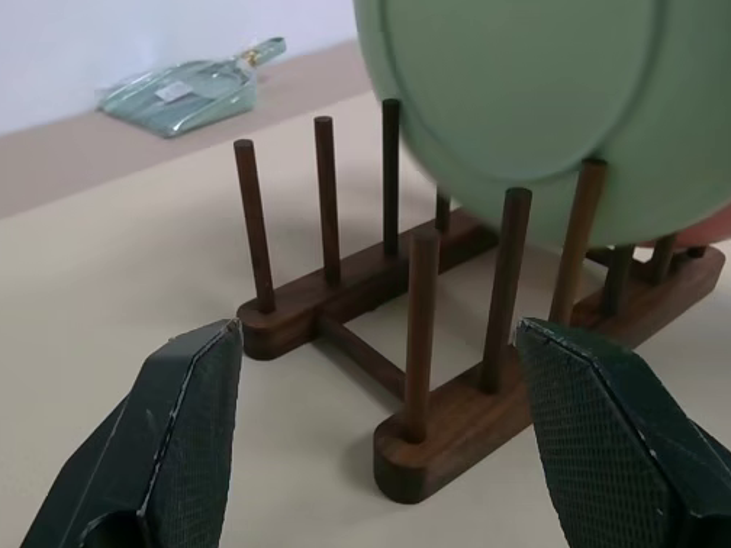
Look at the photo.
**Work out how far the surface at (25, 218) is from the camera's viewpoint. Report lengths in centimetres. No need to be exact. Just the number.**
36

**The surface at (58, 495) and the surface at (649, 25): which of them is farther from the lens?**
surface at (649, 25)

**Depth order question: does the surface at (416, 255) come after the surface at (441, 225) going away from the camera? Reply YES or NO.**
NO

**Depth of the surface at (422, 2) from the viewer? Report lengths in centimetres. No need to be exact. Just the number.**
23

**What's the camera's distance to the surface at (179, 45)? Report lengths in centimetres. No need to be exact. Just the number.**
60

